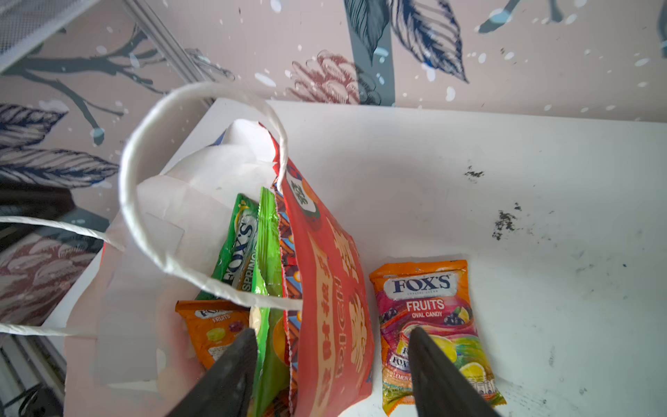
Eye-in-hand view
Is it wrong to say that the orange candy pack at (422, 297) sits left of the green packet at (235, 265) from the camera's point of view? Yes.
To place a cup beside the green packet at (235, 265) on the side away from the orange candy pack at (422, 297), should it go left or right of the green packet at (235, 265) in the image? Left.
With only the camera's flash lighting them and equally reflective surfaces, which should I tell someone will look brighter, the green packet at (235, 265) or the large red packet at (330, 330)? The large red packet.
